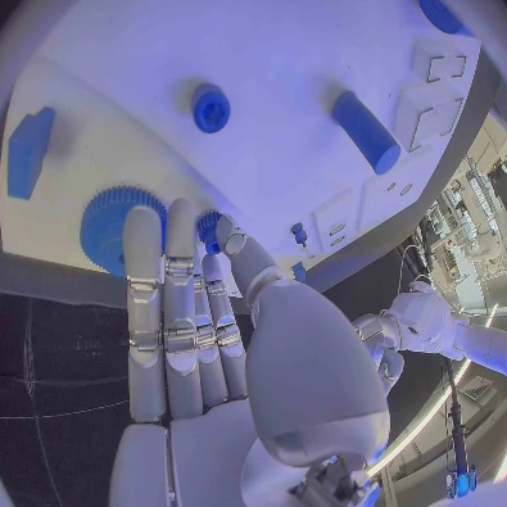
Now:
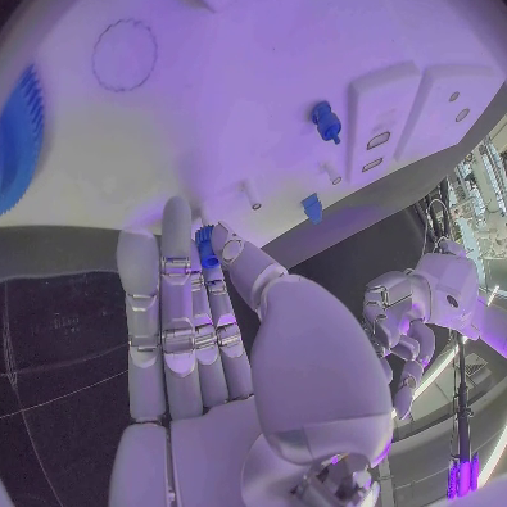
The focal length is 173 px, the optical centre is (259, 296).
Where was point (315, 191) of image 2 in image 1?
[300, 261]
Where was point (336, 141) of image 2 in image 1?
[304, 245]
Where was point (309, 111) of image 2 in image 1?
[290, 228]
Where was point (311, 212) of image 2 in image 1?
[297, 274]
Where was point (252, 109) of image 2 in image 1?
[260, 235]
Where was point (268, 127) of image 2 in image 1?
[268, 239]
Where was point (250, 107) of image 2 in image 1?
[260, 234]
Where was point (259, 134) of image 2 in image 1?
[263, 243]
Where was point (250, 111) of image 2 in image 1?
[259, 235]
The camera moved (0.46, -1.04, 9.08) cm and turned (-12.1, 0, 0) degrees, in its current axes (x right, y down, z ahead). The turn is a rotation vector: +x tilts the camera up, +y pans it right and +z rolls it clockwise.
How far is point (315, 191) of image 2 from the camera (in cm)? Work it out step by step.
Match in image 1: (300, 261)
Lens distortion: too large to triangulate
Depth by eye ≈ 17.3 cm
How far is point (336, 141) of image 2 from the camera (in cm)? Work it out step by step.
Match in image 1: (304, 245)
Lens distortion: too large to triangulate
Depth by eye ≈ 7.8 cm
